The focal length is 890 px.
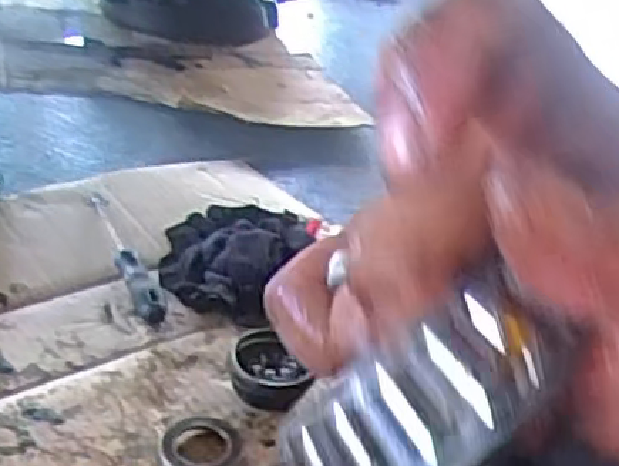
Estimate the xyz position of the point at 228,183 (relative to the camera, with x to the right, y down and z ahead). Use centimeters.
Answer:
(-9.4, -5.8, 104.1)

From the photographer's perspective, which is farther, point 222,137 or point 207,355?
point 222,137

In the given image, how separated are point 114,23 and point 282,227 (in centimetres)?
69.4

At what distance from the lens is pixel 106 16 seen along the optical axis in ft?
4.909

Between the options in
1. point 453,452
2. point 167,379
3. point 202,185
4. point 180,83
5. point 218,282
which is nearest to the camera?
point 453,452

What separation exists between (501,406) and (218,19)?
133.5 centimetres

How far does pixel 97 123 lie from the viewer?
1176 millimetres

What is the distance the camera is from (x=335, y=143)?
1171mm

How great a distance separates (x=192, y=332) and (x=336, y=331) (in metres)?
0.629

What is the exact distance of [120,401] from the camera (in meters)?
0.719

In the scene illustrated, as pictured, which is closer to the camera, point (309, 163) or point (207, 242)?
point (207, 242)

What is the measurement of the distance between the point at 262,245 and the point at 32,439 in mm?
311

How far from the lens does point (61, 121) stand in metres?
1.166

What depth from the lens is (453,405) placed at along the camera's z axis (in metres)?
0.149

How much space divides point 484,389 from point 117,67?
1252 mm

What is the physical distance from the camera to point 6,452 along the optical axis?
0.657 metres

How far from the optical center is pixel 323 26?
64.84 inches

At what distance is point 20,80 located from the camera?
1257 millimetres

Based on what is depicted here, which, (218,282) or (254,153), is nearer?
(218,282)

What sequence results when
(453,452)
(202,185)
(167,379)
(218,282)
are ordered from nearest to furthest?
(453,452) → (167,379) → (218,282) → (202,185)

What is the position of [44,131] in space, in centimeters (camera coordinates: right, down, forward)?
(-33.2, -12.7, 114.1)

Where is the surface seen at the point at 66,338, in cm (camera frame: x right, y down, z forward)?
(-20.8, 9.0, 77.8)

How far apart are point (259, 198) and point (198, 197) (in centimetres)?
6.9
